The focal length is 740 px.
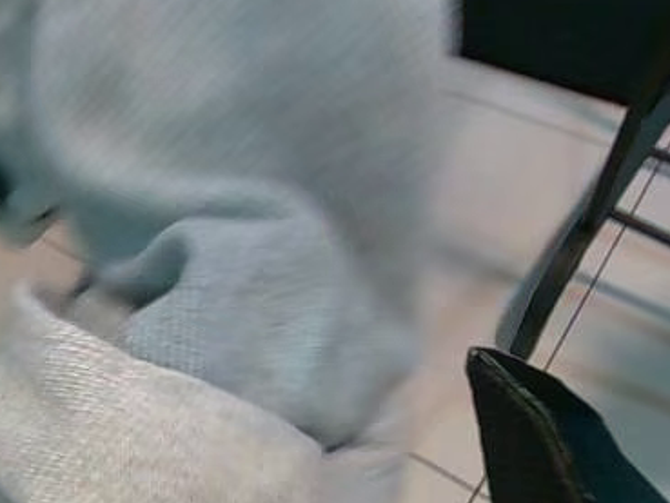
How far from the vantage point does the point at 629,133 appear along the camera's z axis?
0.768 meters

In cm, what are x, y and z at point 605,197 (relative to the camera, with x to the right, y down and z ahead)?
(28.7, -5.8, 82.0)

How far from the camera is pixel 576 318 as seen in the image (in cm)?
91.5

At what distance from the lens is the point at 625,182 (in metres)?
0.845

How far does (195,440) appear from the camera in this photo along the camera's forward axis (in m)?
0.075

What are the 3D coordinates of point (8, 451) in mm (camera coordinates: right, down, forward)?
(-34, 21, 72)

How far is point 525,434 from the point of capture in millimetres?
88

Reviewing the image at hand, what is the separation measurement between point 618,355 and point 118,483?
90.0cm

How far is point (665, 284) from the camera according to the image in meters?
0.939

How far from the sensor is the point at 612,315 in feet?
3.013

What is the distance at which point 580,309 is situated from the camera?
92.2 centimetres

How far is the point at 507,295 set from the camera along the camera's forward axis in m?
0.935

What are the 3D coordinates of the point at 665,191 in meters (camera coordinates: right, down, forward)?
(0.429, -0.078, 1.006)
